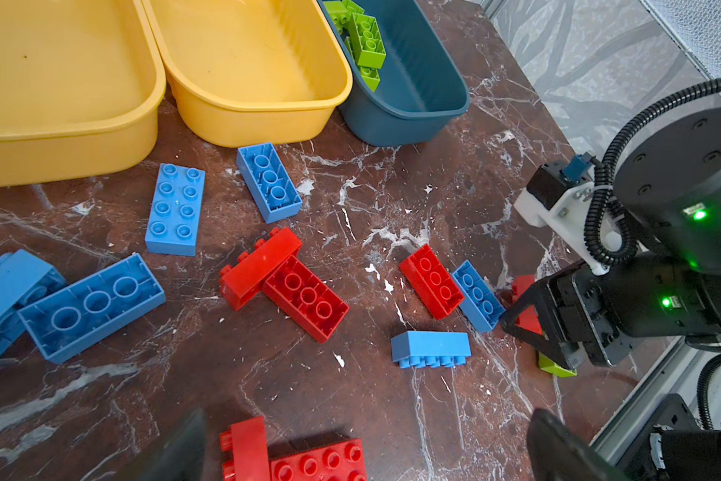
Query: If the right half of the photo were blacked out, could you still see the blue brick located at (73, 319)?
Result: Yes
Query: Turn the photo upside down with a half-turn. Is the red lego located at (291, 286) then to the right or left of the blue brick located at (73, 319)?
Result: Left
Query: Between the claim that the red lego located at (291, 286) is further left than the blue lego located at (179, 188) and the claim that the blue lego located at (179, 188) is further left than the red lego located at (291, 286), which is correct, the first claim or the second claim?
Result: The second claim
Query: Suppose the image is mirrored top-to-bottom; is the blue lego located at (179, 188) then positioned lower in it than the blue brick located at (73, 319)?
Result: Yes
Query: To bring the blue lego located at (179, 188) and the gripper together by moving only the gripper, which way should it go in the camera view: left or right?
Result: Left
